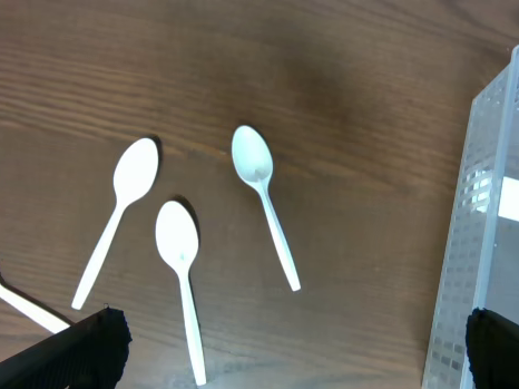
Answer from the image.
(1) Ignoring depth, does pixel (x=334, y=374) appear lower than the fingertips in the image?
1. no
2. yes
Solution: 2
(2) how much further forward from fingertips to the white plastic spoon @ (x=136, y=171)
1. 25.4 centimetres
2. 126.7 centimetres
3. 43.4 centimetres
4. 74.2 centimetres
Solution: 1
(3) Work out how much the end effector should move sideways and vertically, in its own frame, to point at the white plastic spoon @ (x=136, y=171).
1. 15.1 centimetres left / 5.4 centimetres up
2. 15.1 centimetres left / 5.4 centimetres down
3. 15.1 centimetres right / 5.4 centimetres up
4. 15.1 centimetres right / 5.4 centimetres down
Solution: 2
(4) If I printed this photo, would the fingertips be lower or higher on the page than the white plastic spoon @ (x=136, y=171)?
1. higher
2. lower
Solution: 2
